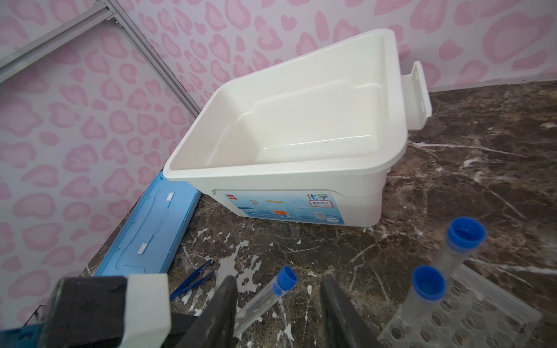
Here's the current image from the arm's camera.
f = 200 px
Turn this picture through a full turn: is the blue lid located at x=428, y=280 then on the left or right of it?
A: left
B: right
B
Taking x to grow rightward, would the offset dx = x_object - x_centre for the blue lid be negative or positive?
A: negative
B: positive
B
